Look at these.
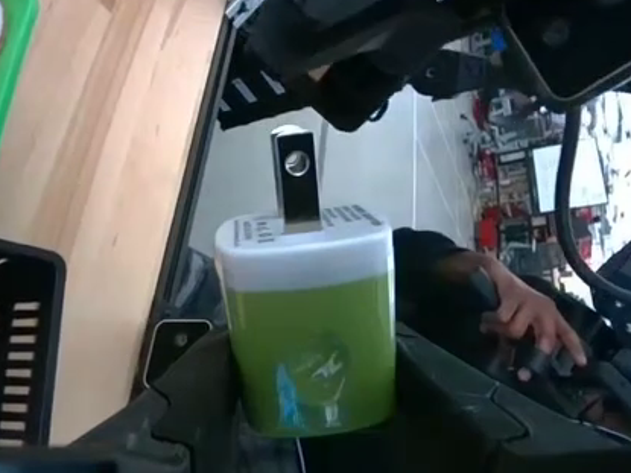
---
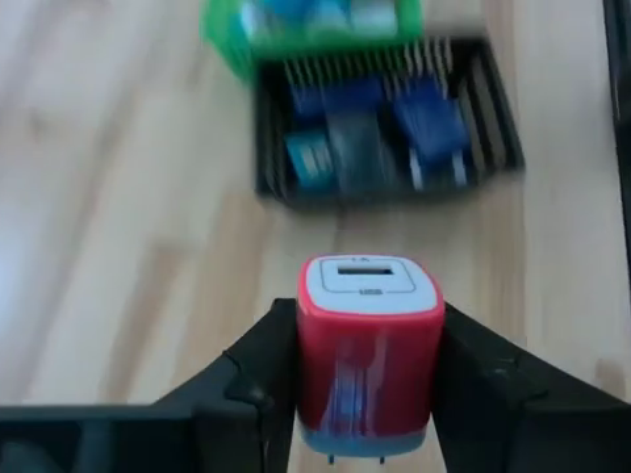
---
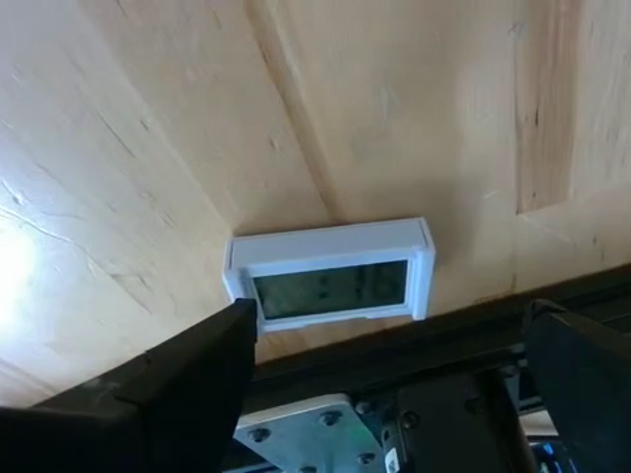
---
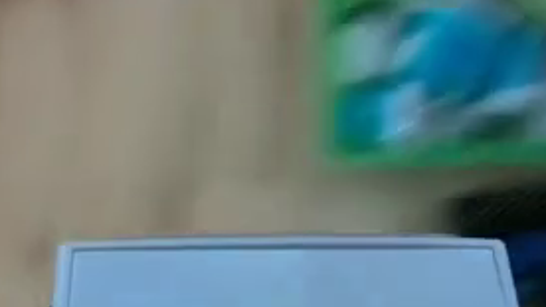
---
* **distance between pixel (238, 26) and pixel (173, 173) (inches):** 3
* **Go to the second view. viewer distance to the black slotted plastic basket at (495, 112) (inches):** 10
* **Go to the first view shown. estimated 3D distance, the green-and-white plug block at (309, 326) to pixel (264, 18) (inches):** 3
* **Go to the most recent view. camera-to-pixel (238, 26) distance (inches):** 14
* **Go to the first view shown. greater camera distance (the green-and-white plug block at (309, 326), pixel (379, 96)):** pixel (379, 96)
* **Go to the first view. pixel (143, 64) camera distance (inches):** 13
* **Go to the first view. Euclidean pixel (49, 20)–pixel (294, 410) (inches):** 11
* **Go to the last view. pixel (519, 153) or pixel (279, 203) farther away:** pixel (279, 203)
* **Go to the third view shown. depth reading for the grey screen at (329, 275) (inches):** 5
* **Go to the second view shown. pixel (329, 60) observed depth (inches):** 11
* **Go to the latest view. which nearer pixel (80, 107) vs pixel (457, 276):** pixel (457, 276)
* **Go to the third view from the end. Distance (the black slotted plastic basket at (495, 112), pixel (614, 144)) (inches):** 4
